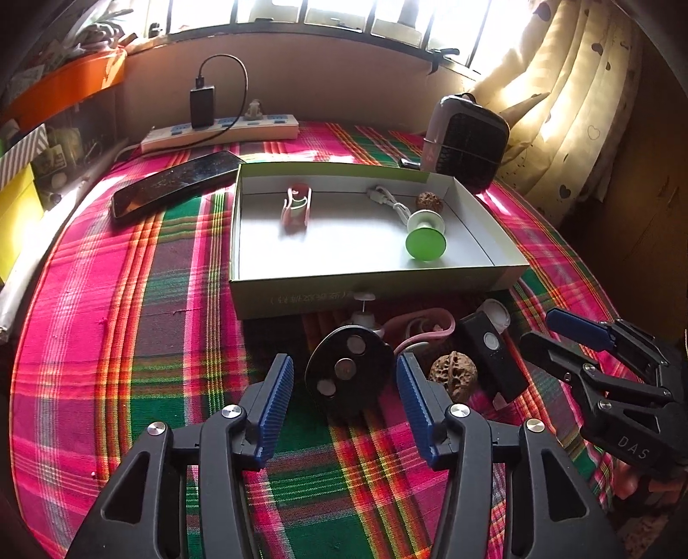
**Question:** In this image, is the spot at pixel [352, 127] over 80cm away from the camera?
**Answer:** no

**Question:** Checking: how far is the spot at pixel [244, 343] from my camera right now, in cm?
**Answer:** Roughly 14.6cm from the viewpoint.

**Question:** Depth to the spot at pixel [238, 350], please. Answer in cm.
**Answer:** Looks like 14.2cm.

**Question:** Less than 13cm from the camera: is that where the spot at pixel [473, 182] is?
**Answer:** no

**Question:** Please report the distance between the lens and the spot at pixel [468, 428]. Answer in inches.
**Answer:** The depth is 2.6in.

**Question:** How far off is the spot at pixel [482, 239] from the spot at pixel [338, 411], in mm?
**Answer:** Around 227mm.

